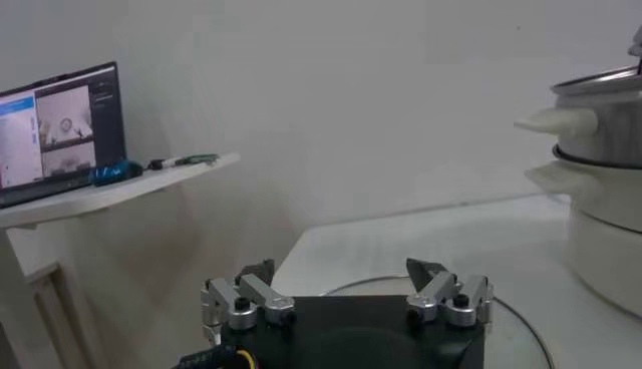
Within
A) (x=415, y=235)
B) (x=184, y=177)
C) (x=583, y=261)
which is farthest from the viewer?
(x=415, y=235)

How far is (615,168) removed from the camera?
27.6cm

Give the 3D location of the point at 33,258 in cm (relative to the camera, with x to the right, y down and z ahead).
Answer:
(-91.6, 22.2, 102.7)

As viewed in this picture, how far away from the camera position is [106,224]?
931mm

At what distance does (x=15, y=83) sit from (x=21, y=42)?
11.2 centimetres

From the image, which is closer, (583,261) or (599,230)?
(599,230)

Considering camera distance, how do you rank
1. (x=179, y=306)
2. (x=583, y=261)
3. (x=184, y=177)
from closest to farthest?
(x=583, y=261), (x=184, y=177), (x=179, y=306)

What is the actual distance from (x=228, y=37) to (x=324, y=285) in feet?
1.886

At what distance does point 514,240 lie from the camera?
1.640 feet

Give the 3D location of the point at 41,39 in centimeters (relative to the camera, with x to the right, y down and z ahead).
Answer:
(-72.1, -37.7, 83.3)

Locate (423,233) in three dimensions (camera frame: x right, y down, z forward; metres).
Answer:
(0.182, 0.083, 0.601)

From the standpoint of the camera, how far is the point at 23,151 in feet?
2.486

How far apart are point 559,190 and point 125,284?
1082 millimetres

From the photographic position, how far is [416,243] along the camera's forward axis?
0.563 metres

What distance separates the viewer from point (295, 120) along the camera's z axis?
0.738 meters

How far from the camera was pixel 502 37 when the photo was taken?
60.9cm

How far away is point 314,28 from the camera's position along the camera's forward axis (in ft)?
2.237

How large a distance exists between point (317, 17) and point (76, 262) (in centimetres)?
98.9

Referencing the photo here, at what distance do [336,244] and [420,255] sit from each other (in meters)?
0.169

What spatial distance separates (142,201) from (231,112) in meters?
0.363

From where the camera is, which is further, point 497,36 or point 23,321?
point 23,321

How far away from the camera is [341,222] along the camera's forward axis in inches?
30.70

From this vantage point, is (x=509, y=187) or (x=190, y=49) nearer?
(x=509, y=187)
